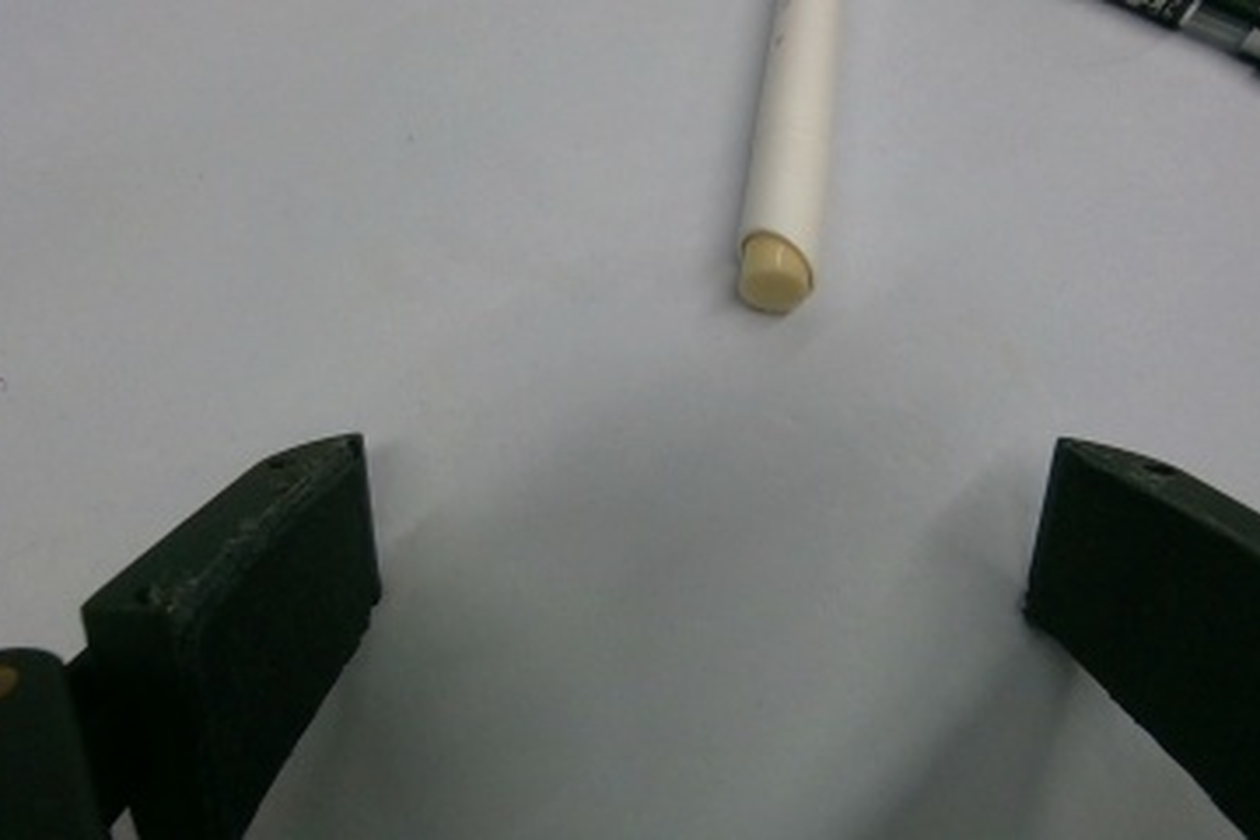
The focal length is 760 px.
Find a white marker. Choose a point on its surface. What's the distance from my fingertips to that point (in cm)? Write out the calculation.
Where the fingertips would meet: pixel (702, 470), depth ≈ 11.4 cm
White marker: pixel (789, 145), depth ≈ 12.8 cm
Forward = object depth − fingertip depth = 12.8 − 11.4 = 1.4 cm
Right of the fingertips ≈ 1.6 cm
Down from the fingertips ≈ -5.4 cm
Total distance = √(forward² + right² + down²) = √(1.4² + 1.6² + (-5.4)²) = 5.8 cm
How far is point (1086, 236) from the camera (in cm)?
13.0
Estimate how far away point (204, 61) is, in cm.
14.6
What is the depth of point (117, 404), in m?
0.12
